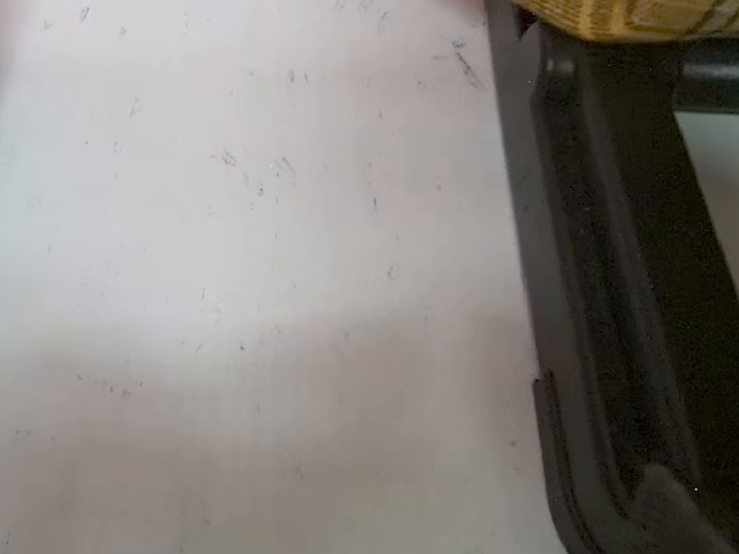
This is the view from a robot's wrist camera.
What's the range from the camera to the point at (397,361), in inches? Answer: 7.3 in from the camera.
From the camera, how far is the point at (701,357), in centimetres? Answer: Approximately 16.0 cm.
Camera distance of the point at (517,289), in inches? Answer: I'd say 7.9 in.
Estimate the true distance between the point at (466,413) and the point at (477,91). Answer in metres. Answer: The distance is about 0.100 m.
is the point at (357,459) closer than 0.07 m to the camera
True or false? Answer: False.
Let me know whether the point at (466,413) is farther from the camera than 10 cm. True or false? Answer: True.
